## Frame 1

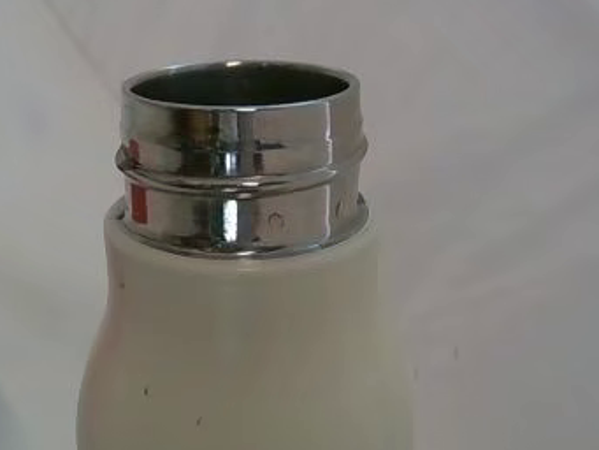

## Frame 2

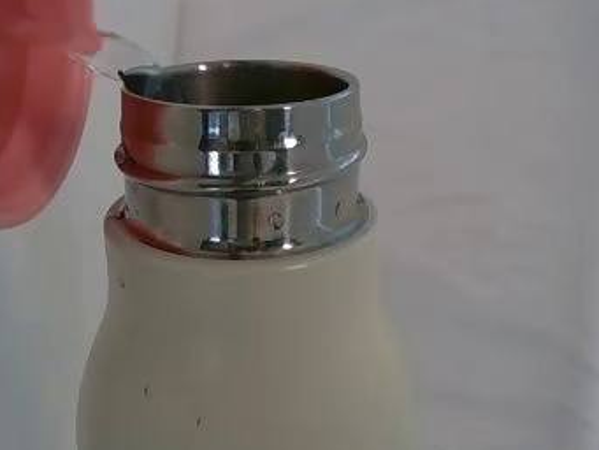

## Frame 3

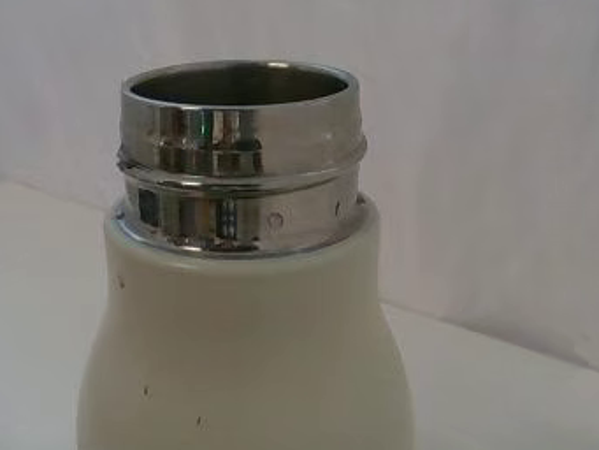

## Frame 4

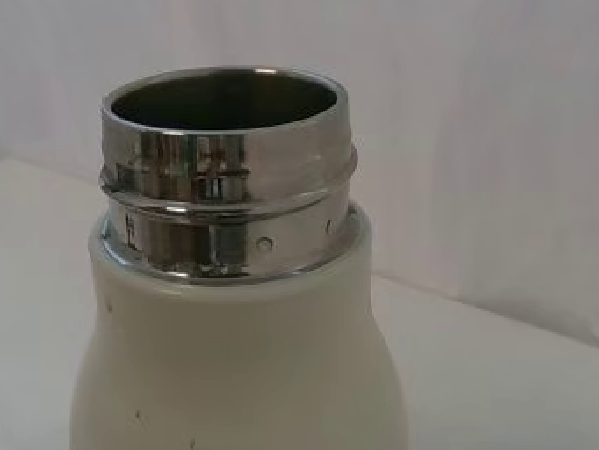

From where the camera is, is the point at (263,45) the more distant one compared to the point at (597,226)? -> Yes.
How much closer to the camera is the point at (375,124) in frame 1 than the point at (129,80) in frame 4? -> 8.5 cm.
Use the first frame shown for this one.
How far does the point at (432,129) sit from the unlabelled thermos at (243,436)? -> 36.9 cm.
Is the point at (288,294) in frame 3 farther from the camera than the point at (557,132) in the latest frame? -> No.
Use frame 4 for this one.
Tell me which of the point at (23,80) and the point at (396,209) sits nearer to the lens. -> The point at (396,209).
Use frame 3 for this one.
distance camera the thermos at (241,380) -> 10.8 cm.
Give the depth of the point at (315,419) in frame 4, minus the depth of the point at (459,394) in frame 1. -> -34.9 cm.
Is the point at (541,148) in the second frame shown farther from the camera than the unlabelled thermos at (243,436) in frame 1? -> Yes.
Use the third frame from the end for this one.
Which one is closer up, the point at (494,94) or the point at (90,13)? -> The point at (90,13).
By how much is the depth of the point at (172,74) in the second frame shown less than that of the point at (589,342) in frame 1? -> 29.2 cm.
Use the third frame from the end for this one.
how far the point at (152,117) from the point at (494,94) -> 38.0 cm.
